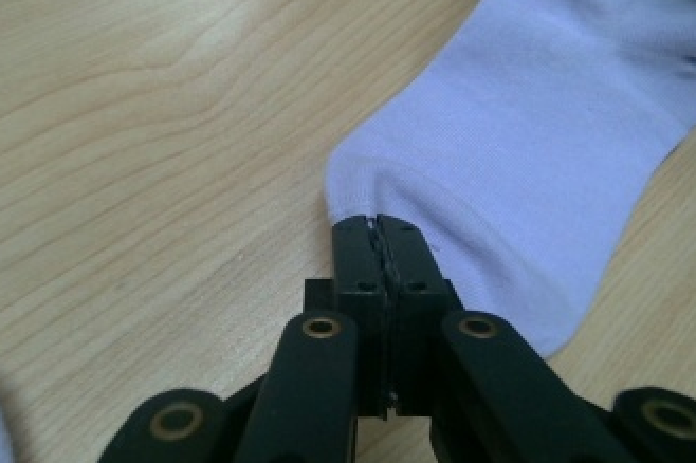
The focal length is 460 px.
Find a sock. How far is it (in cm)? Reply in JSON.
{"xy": [508, 155], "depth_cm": 14.2}
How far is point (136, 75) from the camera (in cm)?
15.5
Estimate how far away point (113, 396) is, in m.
0.109
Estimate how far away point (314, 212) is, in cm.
13.5
